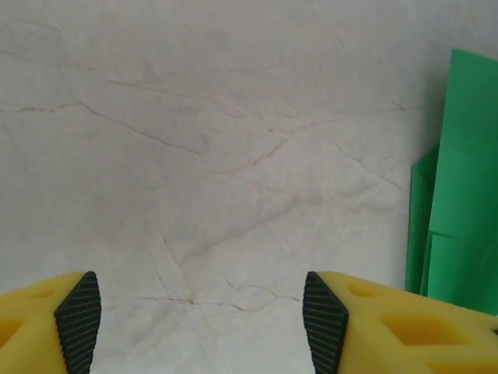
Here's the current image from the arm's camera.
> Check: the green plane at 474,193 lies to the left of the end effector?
no
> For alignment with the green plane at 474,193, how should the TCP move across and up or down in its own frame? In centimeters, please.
14.0 to the right / 3.7 down
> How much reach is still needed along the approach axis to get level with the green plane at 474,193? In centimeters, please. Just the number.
9.8
